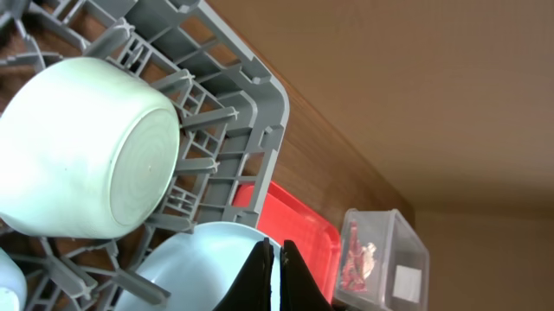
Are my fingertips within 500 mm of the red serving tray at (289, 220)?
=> yes
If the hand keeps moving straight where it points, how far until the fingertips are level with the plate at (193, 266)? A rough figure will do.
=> approx. 11 cm
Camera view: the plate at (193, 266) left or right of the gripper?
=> left
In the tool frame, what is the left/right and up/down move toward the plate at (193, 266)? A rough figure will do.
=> left 7 cm; down 12 cm
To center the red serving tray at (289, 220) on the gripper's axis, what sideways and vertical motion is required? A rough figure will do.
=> right 2 cm; down 22 cm
